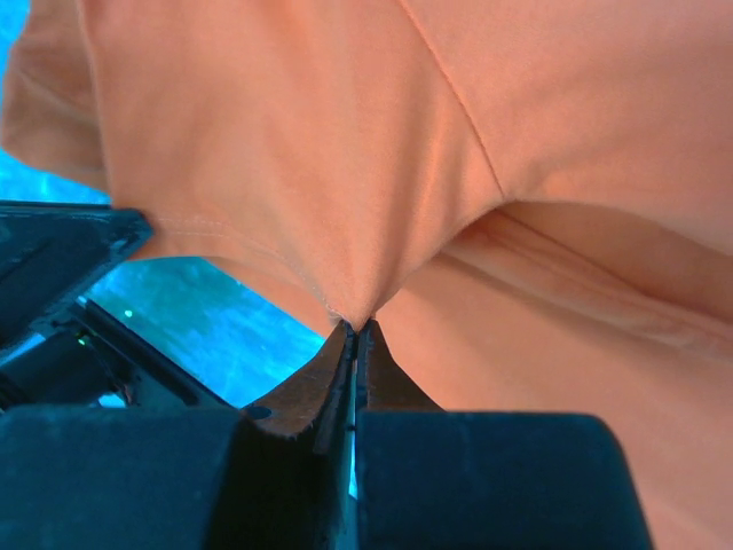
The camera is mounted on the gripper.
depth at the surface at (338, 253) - 148mm.
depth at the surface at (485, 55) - 133mm.
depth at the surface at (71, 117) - 221mm.
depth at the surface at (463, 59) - 136mm.
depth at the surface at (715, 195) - 123mm.
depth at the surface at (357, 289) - 142mm.
